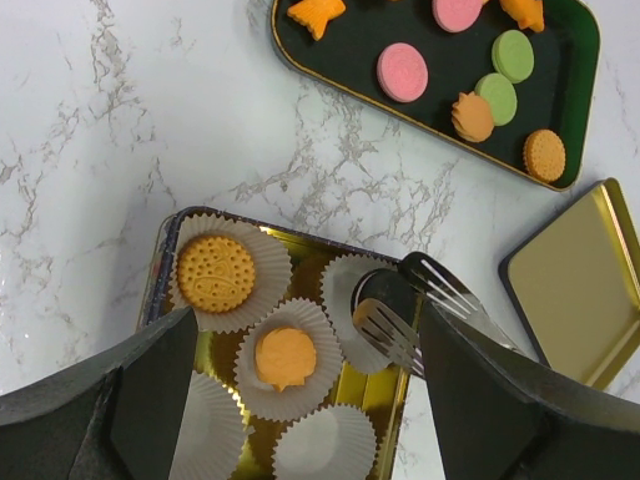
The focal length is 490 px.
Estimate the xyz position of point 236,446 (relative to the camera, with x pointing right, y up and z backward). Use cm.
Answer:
(-5.0, -12.4, -28.6)

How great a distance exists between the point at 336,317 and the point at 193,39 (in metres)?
0.203

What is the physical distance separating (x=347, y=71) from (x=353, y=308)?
0.577 feet

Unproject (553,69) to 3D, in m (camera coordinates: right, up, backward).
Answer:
(0.222, 0.163, -0.473)

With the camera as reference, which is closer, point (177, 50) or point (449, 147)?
point (177, 50)

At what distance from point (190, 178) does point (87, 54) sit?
9.2cm

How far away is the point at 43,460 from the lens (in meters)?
0.065

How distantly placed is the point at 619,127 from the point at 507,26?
0.603 feet

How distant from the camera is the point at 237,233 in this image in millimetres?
300

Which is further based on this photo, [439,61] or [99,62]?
[439,61]

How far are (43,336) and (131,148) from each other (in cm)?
12.1

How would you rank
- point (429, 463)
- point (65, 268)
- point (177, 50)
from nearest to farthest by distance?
point (65, 268)
point (177, 50)
point (429, 463)

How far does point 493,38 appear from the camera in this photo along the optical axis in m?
0.436

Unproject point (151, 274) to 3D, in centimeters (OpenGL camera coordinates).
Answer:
(-9.9, -2.1, -28.3)

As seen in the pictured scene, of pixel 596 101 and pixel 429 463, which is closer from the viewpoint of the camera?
pixel 429 463

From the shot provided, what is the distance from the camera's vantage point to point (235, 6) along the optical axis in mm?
331

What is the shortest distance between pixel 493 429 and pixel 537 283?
405 millimetres

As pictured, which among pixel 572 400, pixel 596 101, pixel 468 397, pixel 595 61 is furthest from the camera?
pixel 596 101

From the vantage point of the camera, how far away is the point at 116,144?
0.962 feet

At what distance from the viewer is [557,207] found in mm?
474

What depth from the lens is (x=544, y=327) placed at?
1.507ft

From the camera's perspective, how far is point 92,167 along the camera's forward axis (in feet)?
0.939

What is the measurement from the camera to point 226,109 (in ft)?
1.067
